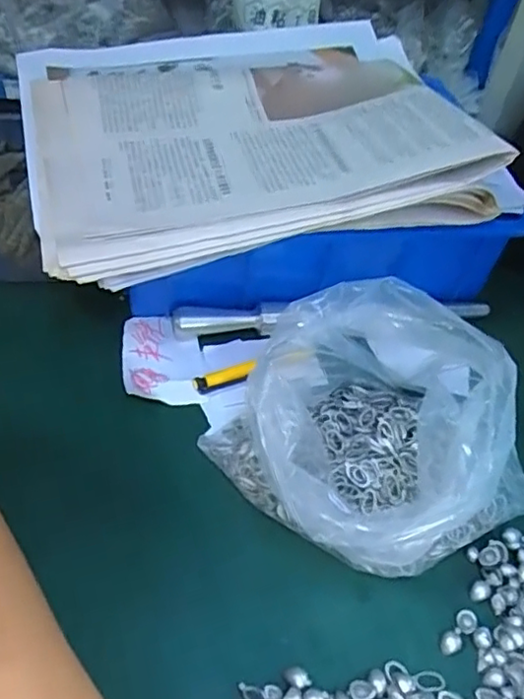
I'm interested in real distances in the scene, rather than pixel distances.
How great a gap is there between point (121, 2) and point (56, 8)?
371 mm

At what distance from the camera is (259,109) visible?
1.437ft

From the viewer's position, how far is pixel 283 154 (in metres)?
0.407

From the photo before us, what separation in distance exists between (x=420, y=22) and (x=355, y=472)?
5.572 ft

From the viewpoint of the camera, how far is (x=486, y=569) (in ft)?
1.165

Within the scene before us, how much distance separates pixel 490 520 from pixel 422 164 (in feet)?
0.691

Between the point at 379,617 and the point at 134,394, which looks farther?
the point at 134,394

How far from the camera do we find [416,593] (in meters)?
0.344

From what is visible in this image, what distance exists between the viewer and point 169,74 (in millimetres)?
484

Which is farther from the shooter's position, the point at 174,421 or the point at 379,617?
the point at 174,421

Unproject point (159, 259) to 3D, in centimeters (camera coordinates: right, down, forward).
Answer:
(-5.8, -5.1, 35.2)

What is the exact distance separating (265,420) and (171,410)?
0.118 meters

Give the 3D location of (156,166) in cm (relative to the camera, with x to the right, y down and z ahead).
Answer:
(-6.8, -11.7, 39.7)

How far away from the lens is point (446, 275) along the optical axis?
0.475 m

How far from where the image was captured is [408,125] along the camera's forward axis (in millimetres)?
405

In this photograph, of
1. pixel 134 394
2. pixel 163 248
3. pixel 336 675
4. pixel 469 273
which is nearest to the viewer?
pixel 336 675

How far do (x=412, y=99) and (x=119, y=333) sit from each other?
0.846ft

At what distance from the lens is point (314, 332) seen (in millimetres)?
369

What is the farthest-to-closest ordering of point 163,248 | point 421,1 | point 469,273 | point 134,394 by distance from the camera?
point 421,1 > point 469,273 > point 134,394 > point 163,248

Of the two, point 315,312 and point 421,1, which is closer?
point 315,312

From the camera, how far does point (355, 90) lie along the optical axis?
18.32 inches

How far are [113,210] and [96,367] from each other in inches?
3.94

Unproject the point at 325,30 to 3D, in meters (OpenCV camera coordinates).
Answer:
(0.053, -0.266, 0.518)
